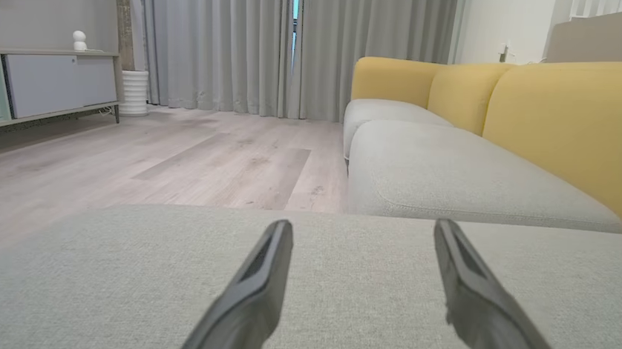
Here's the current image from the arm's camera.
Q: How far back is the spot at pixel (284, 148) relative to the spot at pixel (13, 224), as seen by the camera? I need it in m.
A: Just about 1.27 m.
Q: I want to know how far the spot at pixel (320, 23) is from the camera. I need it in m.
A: I'd estimate 3.62 m.
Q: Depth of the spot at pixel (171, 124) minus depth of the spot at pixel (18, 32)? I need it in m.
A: About 0.64 m.
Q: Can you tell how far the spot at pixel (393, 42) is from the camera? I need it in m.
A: Roughly 3.58 m from the viewpoint.
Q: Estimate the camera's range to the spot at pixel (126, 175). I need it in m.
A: Its depth is about 1.80 m.
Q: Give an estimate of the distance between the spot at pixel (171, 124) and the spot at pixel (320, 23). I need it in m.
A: Just about 1.70 m.
